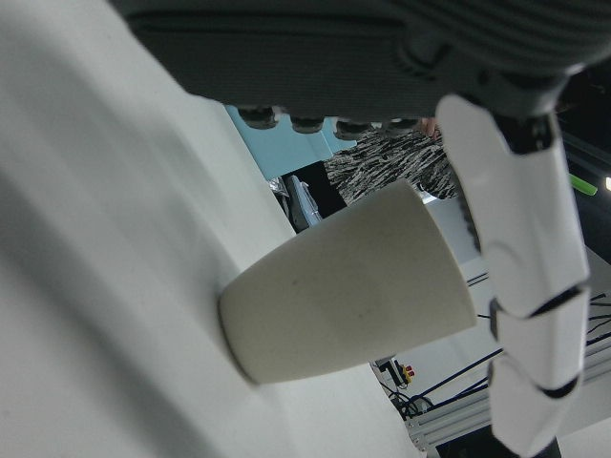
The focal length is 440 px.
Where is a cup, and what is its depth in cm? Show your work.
Pixel: (353, 297)
Edges: (233, 356), (447, 246)
Apparent span = √((447 − 233)² + (356 − 246)²) = 241 px
Actual span ≈ 10.7 cm
Distance from the camera = focal length × actual span / apparent span = 440 × 10.7 / 241 = 19.5 cm
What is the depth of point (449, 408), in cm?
79.8
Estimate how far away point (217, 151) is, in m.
0.363
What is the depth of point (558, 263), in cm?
8.1
